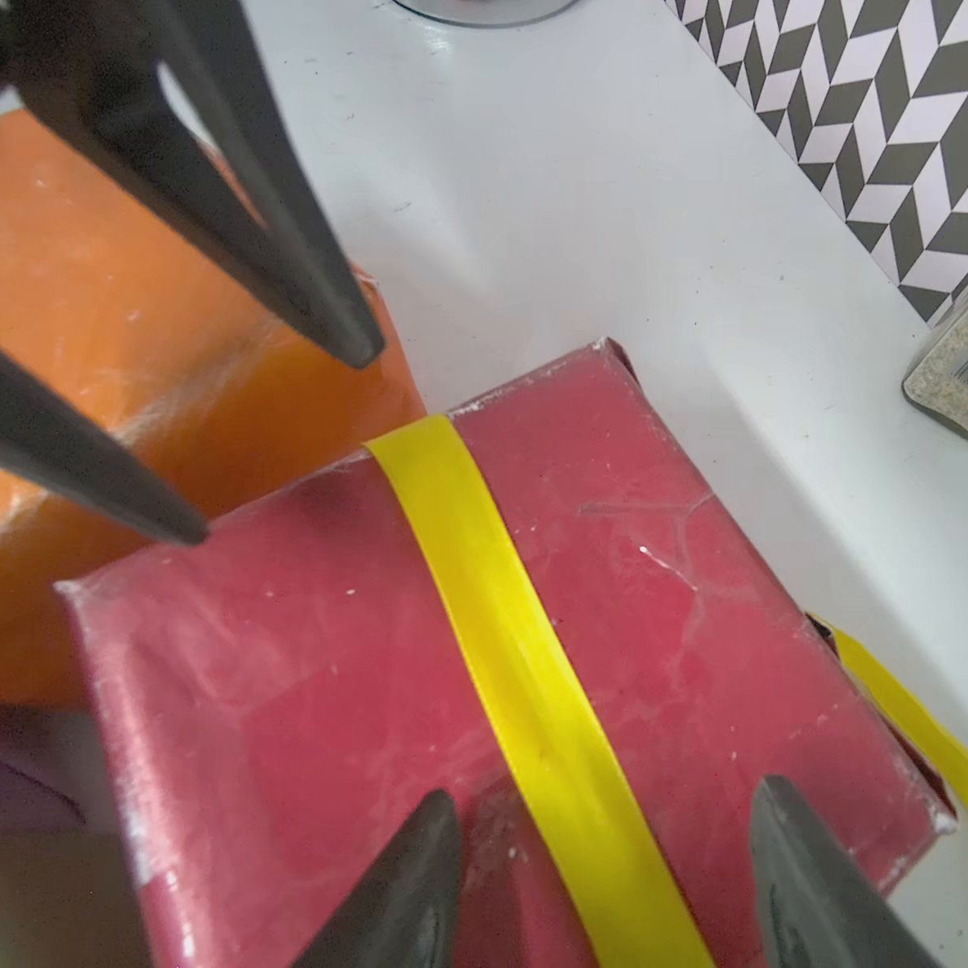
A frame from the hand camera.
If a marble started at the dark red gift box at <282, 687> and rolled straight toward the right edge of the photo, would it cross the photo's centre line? Yes.
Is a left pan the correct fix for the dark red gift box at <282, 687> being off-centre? Yes.
